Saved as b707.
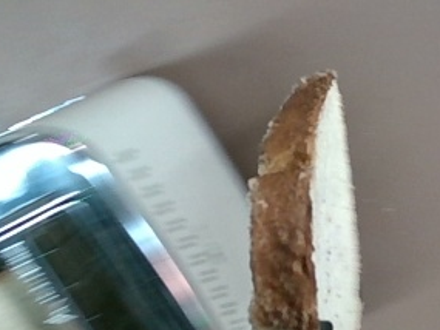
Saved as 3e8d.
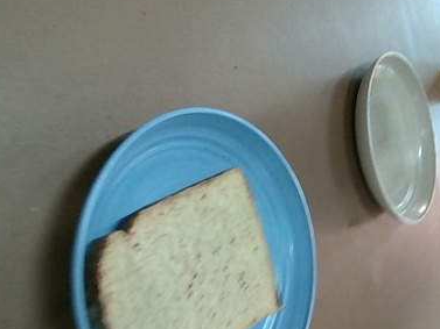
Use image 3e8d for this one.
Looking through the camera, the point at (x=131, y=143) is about 25 cm away.
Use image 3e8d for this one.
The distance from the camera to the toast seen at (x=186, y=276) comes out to 26 cm.
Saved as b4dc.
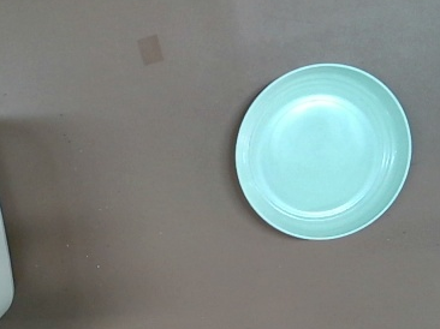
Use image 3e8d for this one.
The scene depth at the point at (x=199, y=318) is 26 cm.
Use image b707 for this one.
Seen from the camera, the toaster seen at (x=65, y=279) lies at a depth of 39 cm.
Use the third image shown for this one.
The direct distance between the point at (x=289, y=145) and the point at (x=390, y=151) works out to 12 cm.
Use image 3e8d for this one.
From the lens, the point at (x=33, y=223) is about 23 cm away.
